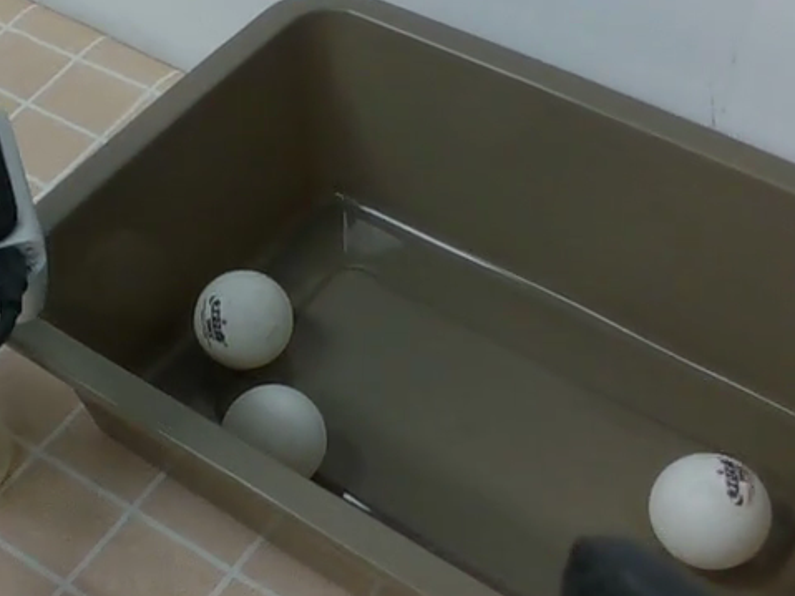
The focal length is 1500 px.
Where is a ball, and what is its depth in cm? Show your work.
Position in the image: (709, 503)
Edge pixels: (710, 454), (710, 570)
Apparent span = 570 − 454 = 116 px
Physical span ≈ 4.0 cm
Depth = focal length × physical span / apparent span = 1500 × 4.0 / 116 = 51.7 cm
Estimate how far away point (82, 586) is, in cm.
55.2
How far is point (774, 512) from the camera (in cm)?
55.1
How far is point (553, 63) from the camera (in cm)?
59.9
